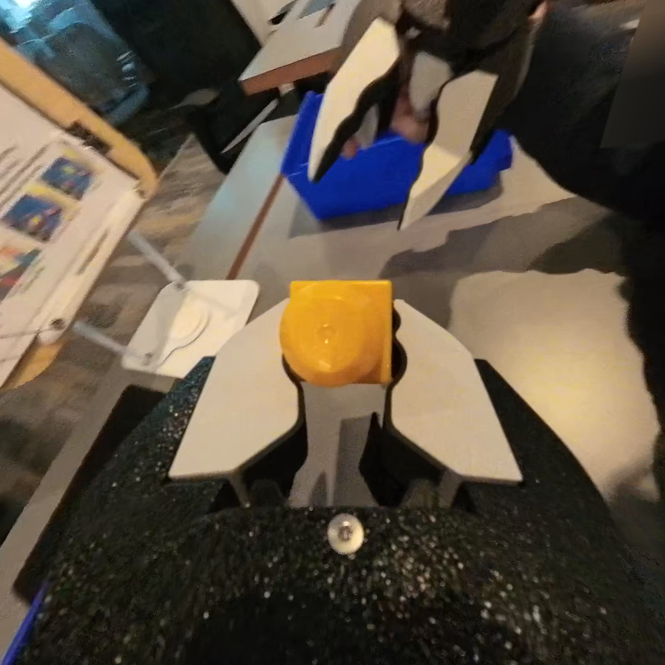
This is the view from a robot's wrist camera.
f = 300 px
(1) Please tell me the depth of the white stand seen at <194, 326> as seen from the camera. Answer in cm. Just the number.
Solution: 47.1
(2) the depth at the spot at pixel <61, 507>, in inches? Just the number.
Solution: 16.2
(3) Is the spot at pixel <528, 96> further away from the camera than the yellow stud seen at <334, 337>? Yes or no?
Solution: yes
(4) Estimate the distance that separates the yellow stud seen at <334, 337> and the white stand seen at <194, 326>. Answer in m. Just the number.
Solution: 0.452
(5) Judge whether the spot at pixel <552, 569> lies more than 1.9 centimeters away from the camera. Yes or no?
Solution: yes
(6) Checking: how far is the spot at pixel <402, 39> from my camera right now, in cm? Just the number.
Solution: 17.6
